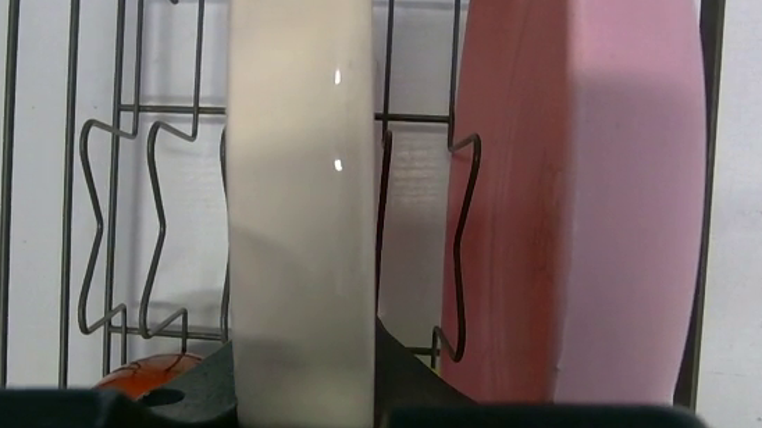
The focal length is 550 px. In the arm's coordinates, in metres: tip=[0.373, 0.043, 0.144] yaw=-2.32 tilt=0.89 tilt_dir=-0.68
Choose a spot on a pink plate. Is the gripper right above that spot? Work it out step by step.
Pink plate: at (581, 88)
Spot straight below the gripper: (357, 267)
Error right in the image ≈ 0.042 m
Error up in the image ≈ 0.036 m
Image right, in the arm's axes = (cos(yaw), sin(yaw)) = (cos(-2.32), sin(-2.32)) = (-0.681, -0.732)
Image up, in the arm's axes = (-sin(yaw), cos(yaw)) = (0.732, -0.681)
Move = error right × image right + error up × image up = 0.042 × (-0.681, -0.732) + 0.036 × (0.732, -0.681) = (-0.002, -0.055) m
New position = tip + move = (0.373, 0.043) + (-0.002, -0.055) = (0.371, -0.012) m
Length of the move = √((-0.002)² + (-0.055)²) = 0.055 m
Lined up (within 0.02 m)? 0.055 ≥ 0.02, so no
